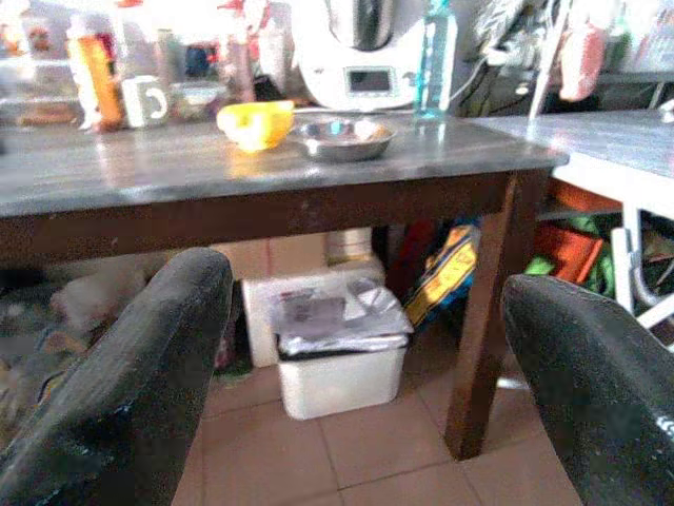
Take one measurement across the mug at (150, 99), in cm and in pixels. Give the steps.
Physical size ≈ 7.3 cm
Edge pixels: (125, 105), (166, 96)
Size in the image = √((166 - 125)² + (105 - 96)²) = 42 px
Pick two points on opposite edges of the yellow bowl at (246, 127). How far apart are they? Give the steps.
Physical size ≈ 10.6 cm
Edge pixels: (220, 129), (292, 124)
Size in the image = √((292 - 220)² + (129 - 124)²) = 72 px
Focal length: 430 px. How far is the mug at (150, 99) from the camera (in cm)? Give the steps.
Depth = focal length · physical size / size in the image = 430 · 7.3 / 42 = 74.7 cm
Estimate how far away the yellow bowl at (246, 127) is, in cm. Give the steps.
Depth = focal length · physical size / size in the image = 430 · 10.6 / 72 = 63.3 cm
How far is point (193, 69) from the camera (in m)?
1.040
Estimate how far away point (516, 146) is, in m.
0.682
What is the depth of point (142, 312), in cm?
7.2
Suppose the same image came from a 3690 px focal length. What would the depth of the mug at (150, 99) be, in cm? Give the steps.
Depth = focal length · physical size / size in the image = 3690 · 7.3 / 42 = 641.4 cm
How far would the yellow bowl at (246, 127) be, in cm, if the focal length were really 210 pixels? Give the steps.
Depth = focal length · physical size / size in the image = 210 · 10.6 / 72 = 30.9 cm
